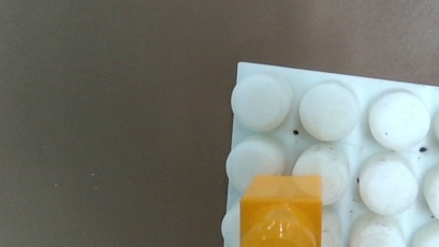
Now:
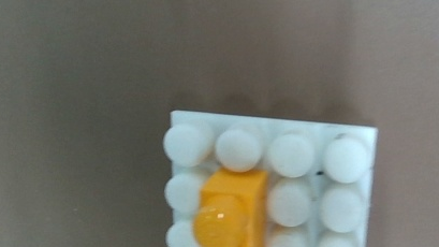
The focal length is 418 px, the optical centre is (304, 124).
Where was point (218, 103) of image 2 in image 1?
[300, 55]
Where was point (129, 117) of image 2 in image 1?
[183, 67]
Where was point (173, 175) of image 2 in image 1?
[237, 144]
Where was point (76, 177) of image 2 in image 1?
[107, 142]
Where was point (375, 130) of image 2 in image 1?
out of view
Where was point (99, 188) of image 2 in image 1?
[135, 157]
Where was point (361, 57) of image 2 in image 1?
out of view
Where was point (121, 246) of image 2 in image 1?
[156, 233]
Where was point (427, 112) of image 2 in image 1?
out of view
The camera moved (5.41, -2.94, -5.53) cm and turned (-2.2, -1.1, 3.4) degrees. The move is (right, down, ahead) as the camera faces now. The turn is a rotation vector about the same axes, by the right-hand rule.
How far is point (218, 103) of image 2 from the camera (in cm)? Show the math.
Same point in image 1: (300, 55)
Lens distortion: small
Corrected for the turn = (300, 55) rotated by (2.2, 1.1, -3.4) degrees = (303, 39)
Shift in x = 303 - 218 = 85 px
Pixels from centre = 303 - 304 = -1 px
Depth = (focal length × move right - pixels from centre × move ahead) / shift = (418 × 5.41 - (-1) × (-5.53)) / 85 = (2261.38 - 5.53) / 85 = 2255.85 / 85 = 26.5 cm
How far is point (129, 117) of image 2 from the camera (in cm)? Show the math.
Same point in image 1: (183, 67)
Lens distortion: small
Corrected for the turn = (183, 67) rotated by (2.2, 1.1, -3.4) degrees = (187, 58)
Shift in y = 58 - 117 = -59 px
Pixels from centre = 58 - 124 = -66 px
Depth = (focal length × move down - pixels from centre × move ahead) / shift = (418 × (-2.94) - (-66) × (-5.53)) / (-59) = (-1228.92 - 364.98) / (-59) = -1593.9 / (-59) = 27.0 cm
